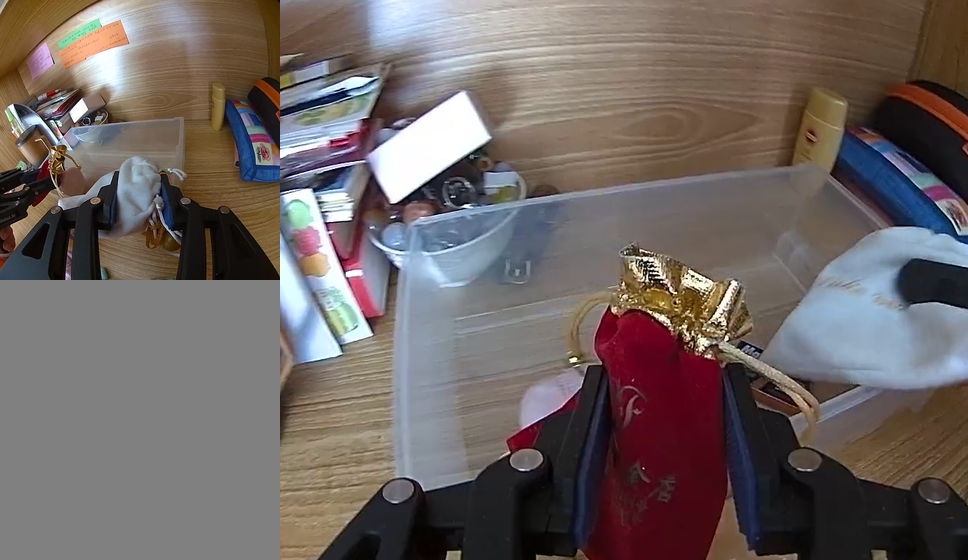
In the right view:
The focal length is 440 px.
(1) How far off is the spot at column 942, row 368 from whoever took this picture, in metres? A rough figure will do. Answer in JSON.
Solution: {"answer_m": 0.13}
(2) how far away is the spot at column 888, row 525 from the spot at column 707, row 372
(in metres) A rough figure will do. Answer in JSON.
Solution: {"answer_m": 0.06}
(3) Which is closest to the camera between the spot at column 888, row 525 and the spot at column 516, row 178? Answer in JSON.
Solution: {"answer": "spot at column 888, row 525"}
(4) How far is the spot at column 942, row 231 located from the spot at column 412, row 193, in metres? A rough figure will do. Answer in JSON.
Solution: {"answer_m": 0.37}
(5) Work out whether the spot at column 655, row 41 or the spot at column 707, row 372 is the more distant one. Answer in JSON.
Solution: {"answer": "spot at column 655, row 41"}
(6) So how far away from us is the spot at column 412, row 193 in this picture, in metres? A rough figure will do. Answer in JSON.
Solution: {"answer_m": 0.24}
